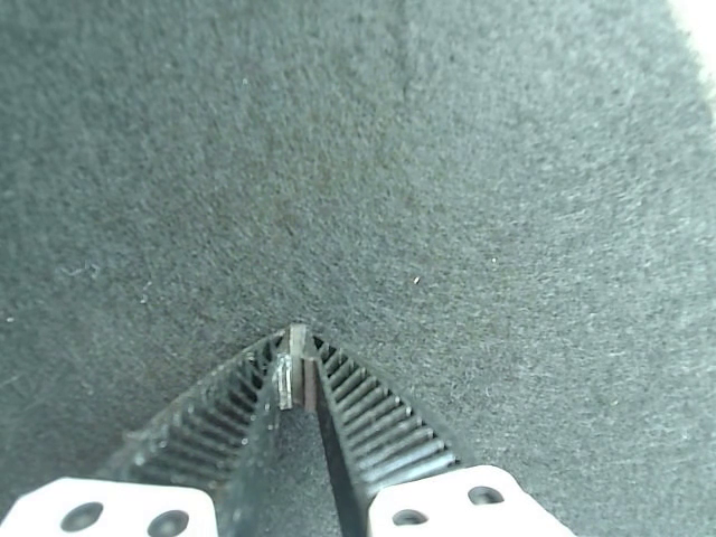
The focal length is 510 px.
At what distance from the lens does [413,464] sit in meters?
0.083

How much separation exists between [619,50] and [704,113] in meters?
0.027

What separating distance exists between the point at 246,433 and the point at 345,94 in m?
0.072

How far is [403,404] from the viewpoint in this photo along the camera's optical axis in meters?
0.096

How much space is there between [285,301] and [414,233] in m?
0.034

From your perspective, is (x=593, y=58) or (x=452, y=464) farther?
(x=593, y=58)

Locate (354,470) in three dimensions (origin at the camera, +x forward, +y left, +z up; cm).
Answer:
(8.1, -0.1, -3.3)

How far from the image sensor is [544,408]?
0.133 m

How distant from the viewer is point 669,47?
0.116 m

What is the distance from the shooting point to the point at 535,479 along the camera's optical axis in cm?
13.8

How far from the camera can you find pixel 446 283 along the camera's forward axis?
123 mm

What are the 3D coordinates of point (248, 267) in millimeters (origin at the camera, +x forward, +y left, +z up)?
(117, 22, -2)

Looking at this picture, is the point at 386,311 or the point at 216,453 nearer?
the point at 216,453

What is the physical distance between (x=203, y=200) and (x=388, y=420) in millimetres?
61

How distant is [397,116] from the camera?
11.3 centimetres

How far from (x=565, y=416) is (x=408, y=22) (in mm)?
105

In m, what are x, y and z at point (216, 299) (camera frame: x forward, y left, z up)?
(0.118, 0.030, -0.009)

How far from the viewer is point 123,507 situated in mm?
69

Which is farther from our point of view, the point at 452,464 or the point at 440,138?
the point at 440,138

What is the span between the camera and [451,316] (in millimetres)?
125

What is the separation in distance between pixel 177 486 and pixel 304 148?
71mm
